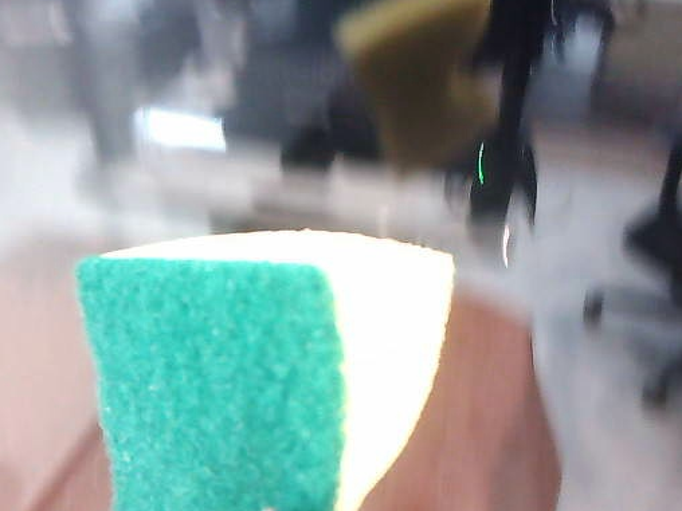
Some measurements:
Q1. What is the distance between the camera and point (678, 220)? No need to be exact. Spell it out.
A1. one hundred sixty-two centimetres

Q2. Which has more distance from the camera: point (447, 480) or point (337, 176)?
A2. point (337, 176)

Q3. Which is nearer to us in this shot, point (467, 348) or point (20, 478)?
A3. point (20, 478)

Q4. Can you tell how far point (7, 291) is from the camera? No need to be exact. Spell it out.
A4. eighty-three centimetres

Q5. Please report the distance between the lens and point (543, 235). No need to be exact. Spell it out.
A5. two hundred thirty-nine centimetres

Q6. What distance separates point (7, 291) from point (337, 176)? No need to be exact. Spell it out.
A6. fifty-two centimetres

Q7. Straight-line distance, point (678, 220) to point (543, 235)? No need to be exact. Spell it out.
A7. seventy-eight centimetres

